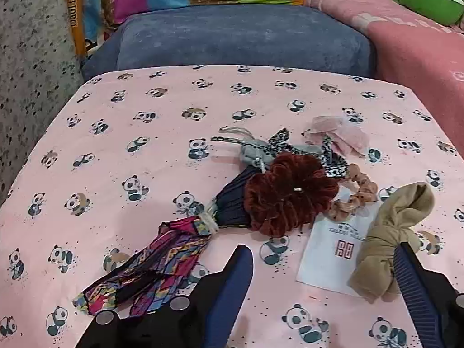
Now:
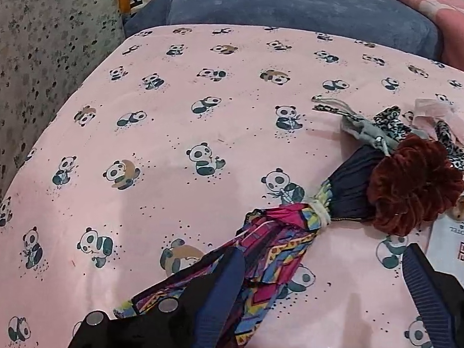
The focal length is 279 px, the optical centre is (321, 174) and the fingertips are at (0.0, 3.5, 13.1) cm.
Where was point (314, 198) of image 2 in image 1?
[206, 211]
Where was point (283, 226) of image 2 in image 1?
[180, 233]
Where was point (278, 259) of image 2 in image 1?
[176, 257]
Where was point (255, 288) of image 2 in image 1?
[163, 279]
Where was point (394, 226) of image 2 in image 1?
[268, 229]
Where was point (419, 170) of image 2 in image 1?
[285, 182]
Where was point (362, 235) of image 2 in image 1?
[248, 239]
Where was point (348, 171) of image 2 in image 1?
[231, 188]
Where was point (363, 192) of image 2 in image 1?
[242, 203]
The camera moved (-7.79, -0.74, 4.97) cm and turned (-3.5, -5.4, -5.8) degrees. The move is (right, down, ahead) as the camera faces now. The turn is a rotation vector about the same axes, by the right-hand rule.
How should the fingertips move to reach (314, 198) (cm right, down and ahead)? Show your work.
Same point in image 1: (206, 211)
Lens distortion: too large to triangulate
Depth by eye ~ 19.2 cm
Right of the camera = (x - centre x) * depth / focal length = (314 - 321) * 19.2 / 279 = -0.5 cm
Down from the camera = (y - centre y) * depth / focal length = (198 - 174) * 19.2 / 279 = 1.7 cm
From the fingertips = (right, down, depth) - fingertips = (-0.5, 1.7, 19.2) - (0.0, 3.5, 13.1) = (-0.5, -1.8, 6.1) cm
Between the fingers? no
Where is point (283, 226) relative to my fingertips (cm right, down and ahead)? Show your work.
Same point in image 1: (180, 233)
Lens distortion: too large to triangulate
Depth by eye ~ 17.5 cm
Right of the camera = (x - centre x) * depth / focal length = (283 - 321) * 17.5 / 279 = -2.4 cm
Down from the camera = (y - centre y) * depth / focal length = (226 - 174) * 17.5 / 279 = 3.3 cm
From the fingertips = (right, down, depth) - fingertips = (-2.4, 3.3, 17.5) - (0.0, 3.5, 13.1) = (-2.4, -0.2, 4.4) cm
Between the fingers? no
